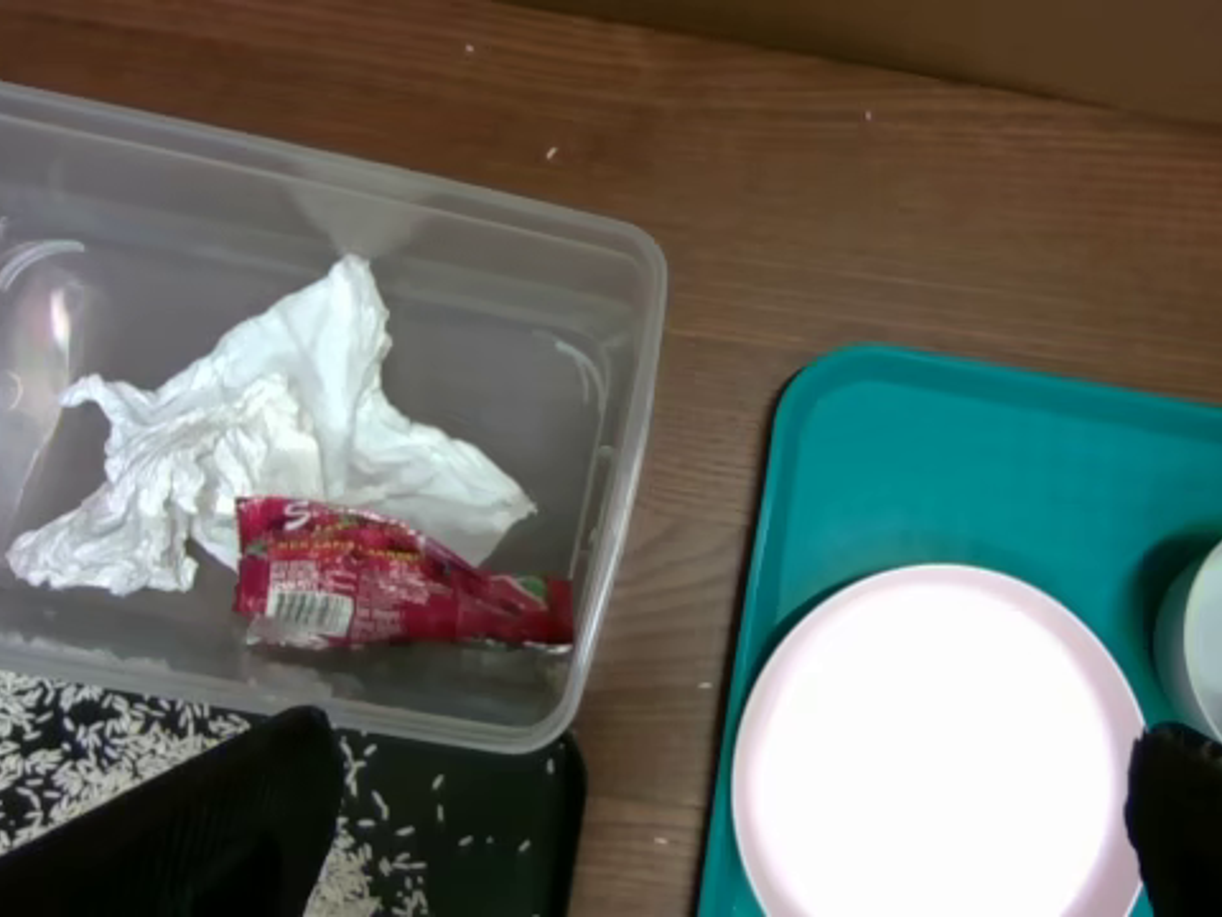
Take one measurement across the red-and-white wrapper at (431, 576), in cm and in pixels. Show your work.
True size ≈ 12.5 cm
Edge pixels: (241, 571), (564, 580)
Apparent size = √((564 - 241)² + (580 - 571)²) = 323 px
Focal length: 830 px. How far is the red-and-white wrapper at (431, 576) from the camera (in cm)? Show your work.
Depth = focal length × true size / apparent size = 830 × 12.5 / 323 = 32.1 cm
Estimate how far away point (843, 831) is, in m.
0.358
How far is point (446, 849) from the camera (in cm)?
33.9
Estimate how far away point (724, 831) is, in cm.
35.0
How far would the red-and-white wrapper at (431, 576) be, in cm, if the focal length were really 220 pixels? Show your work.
Depth = focal length × true size / apparent size = 220 × 12.5 / 323 = 8.5 cm
